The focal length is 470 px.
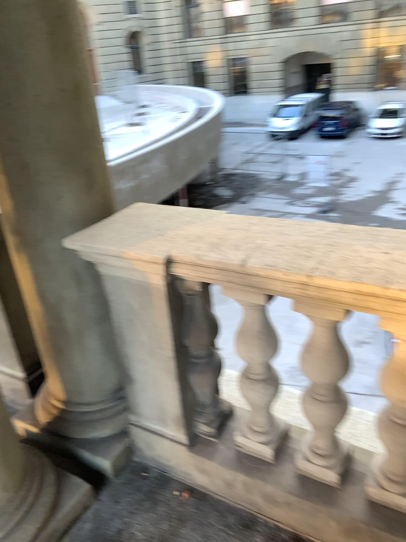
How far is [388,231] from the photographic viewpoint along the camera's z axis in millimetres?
1295

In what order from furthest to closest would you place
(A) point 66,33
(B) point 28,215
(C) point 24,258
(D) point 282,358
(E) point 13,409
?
(E) point 13,409 > (D) point 282,358 > (C) point 24,258 > (B) point 28,215 > (A) point 66,33

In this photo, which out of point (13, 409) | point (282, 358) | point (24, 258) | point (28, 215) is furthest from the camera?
point (13, 409)

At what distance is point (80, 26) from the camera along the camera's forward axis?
1.51m

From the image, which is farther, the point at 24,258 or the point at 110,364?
the point at 110,364

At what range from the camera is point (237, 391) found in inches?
65.3

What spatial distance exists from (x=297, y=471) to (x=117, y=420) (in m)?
0.77

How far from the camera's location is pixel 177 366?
164cm

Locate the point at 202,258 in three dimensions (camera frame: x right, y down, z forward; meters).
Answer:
(0.00, -0.04, 1.30)

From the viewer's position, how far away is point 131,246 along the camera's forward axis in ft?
4.58

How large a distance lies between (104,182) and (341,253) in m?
0.93

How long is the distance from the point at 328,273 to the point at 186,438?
942 mm

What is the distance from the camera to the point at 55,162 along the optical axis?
1538mm

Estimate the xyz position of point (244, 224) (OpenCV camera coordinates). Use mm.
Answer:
(126, -141, 1432)

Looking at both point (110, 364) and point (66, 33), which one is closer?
point (66, 33)

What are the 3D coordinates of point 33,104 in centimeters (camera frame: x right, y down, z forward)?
(-52, -51, 144)

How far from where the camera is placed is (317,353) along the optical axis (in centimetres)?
136

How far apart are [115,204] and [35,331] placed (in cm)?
66

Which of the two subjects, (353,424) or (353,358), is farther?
(353,424)

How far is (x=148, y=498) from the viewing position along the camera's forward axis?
177 centimetres

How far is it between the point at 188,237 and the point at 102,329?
0.66 m

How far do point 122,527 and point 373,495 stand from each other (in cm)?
86

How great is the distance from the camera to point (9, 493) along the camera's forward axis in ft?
5.01
